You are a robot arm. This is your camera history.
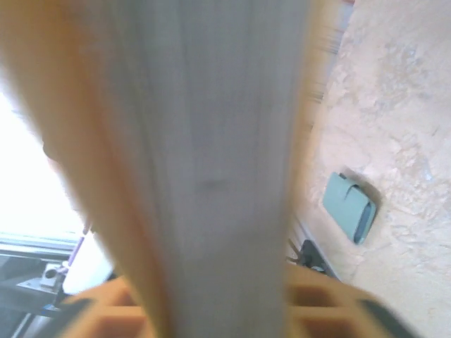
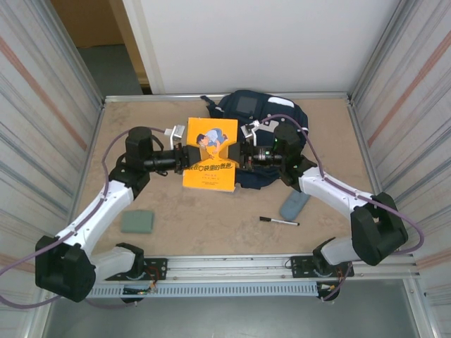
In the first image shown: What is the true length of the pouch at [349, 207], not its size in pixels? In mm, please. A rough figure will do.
107 millimetres
